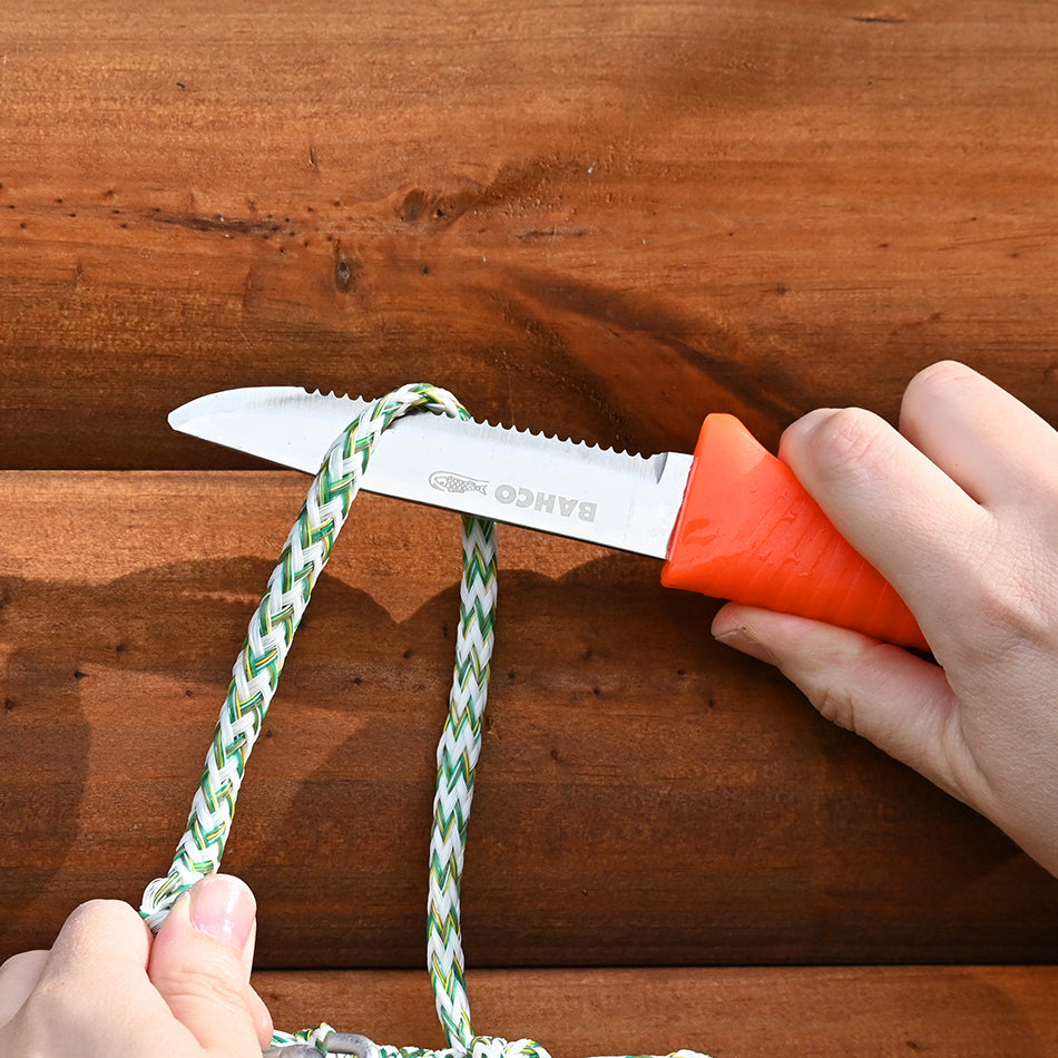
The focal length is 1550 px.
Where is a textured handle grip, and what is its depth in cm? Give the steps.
Location: (773, 544)
Edge pixels: (691, 479), (927, 648)
Size in pixels = sqrt((927 - 691)**2 + (648 - 479)**2) = 290 px
Physical size ~ 5.7 cm
Distance from the camera = focal length * physical size / size in pixels = 1550 * 5.7 / 290 = 30.5 cm
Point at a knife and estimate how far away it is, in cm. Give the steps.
Location: (593, 498)
Edge pixels: (169, 414), (904, 604)
Size in pixels = sqrt((904 - 169)**2 + (604 - 414)**2) = 759 px
Physical size ~ 14.9 cm
Distance from the camera = focal length * physical size / size in pixels = 1550 * 14.9 / 759 = 30.4 cm
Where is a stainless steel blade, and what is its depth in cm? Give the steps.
Location: (463, 467)
Edge pixels: (178, 409), (677, 511)
Size in pixels = sqrt((677 - 178)**2 + (511 - 409)**2) = 509 px
Physical size ~ 10.0 cm
Distance from the camera = focal length * physical size / size in pixels = 1550 * 10.0 / 509 = 30.5 cm
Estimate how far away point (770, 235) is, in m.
0.33
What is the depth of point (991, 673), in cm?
29.2
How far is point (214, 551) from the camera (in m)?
0.32
